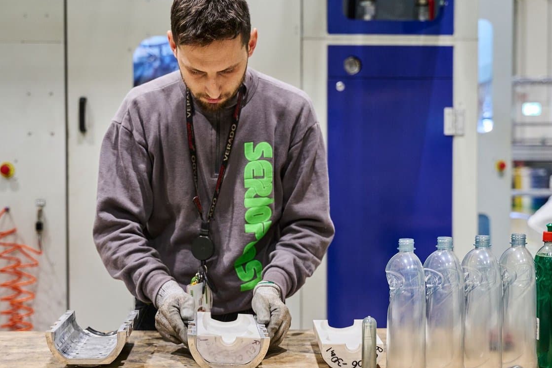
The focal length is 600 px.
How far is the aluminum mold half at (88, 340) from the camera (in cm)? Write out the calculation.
Edges: (45, 333), (131, 333)
Actual size ≈ 20.2 cm
Size in the image = 131 - 45 = 86 px
Distance = focal length * actual size / size in the image = 600 * 20.2 / 86 = 140.9 cm
